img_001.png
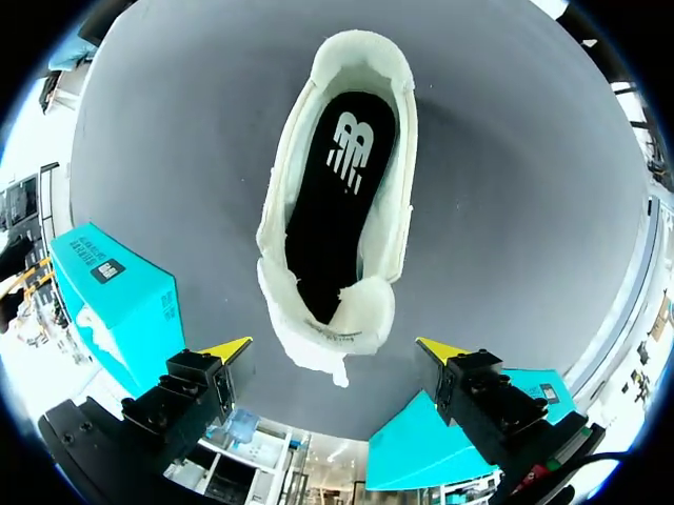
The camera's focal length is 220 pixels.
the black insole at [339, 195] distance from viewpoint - 163 mm
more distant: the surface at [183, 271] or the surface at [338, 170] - the surface at [183, 271]
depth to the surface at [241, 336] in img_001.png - 288 mm
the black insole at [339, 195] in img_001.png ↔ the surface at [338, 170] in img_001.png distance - 19 mm
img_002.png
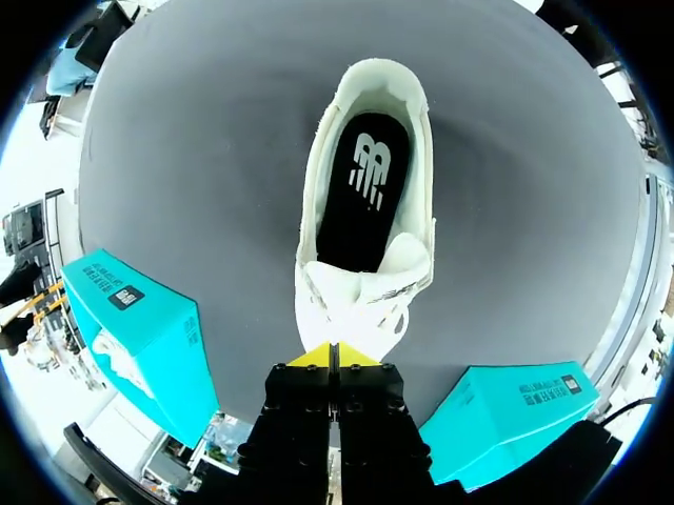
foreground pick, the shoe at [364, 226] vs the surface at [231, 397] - the shoe at [364, 226]
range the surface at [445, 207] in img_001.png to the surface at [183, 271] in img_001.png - 332 mm
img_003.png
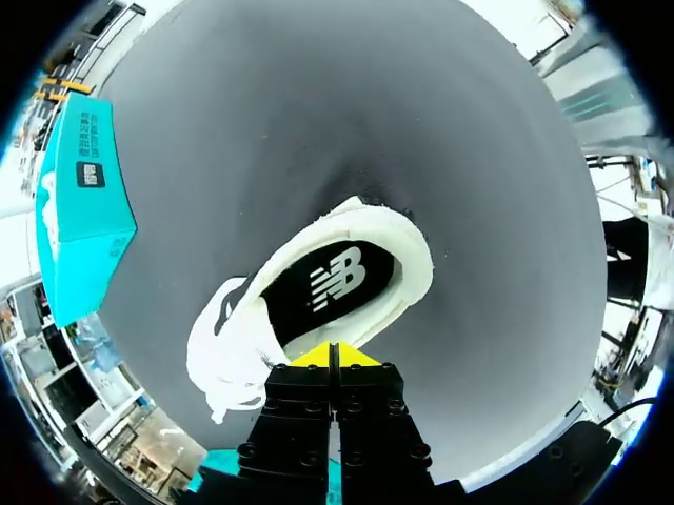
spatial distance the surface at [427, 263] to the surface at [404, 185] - 107 mm
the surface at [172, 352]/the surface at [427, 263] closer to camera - the surface at [427, 263]
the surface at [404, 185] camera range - 195 mm
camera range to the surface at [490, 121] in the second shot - 163 mm
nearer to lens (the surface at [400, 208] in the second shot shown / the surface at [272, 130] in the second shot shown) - the surface at [400, 208] in the second shot shown
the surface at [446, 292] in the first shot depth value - 225 mm
